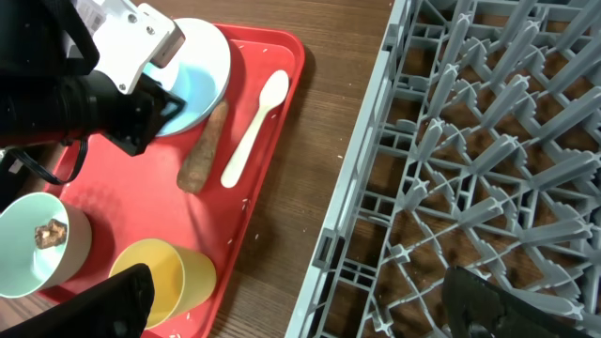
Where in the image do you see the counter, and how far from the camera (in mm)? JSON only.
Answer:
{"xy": [328, 94], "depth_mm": 376}

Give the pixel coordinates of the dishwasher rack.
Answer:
(488, 141)

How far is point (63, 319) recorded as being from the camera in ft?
0.198

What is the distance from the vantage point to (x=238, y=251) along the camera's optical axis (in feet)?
1.078

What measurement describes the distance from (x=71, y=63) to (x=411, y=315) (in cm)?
34.6

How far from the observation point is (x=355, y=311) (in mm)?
292

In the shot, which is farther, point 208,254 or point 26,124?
point 208,254

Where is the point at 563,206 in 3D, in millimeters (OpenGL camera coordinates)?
(234, -33, -265)

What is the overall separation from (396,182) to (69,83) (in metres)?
0.304

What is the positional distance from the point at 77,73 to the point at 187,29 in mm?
248

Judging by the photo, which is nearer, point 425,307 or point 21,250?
point 425,307

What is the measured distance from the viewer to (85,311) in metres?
0.066

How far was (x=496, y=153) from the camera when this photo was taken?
24.2 cm

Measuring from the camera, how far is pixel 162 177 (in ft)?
1.277

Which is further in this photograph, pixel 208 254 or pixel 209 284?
pixel 208 254

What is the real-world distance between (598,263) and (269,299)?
296mm

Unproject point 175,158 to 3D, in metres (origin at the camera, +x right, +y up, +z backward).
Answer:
(-0.158, 0.013, -0.394)

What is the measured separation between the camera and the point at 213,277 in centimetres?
31.7

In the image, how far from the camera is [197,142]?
36.3 centimetres
